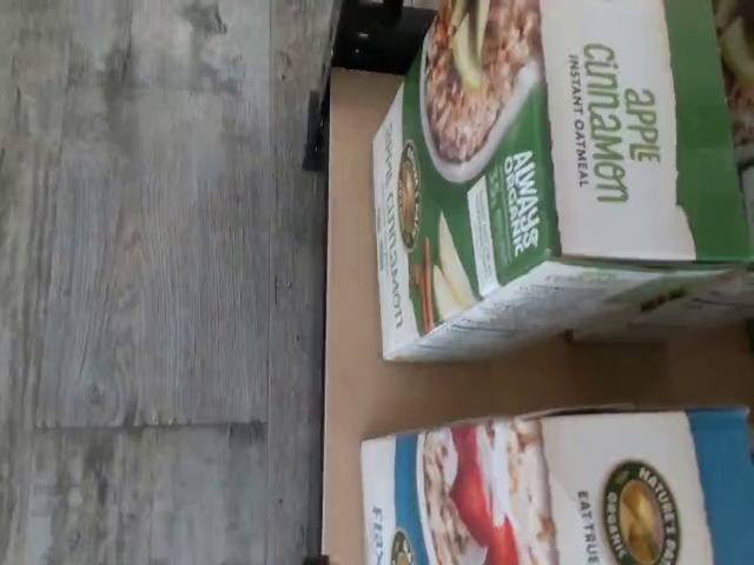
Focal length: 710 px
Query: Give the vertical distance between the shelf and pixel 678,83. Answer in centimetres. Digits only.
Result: 20
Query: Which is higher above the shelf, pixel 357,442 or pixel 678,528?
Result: pixel 678,528
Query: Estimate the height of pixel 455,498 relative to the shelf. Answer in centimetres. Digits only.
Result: 14
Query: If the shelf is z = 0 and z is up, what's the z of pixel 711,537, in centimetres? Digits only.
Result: 20
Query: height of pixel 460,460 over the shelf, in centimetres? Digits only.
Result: 15
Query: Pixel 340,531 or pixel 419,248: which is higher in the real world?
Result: pixel 419,248
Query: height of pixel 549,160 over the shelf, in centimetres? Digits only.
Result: 20
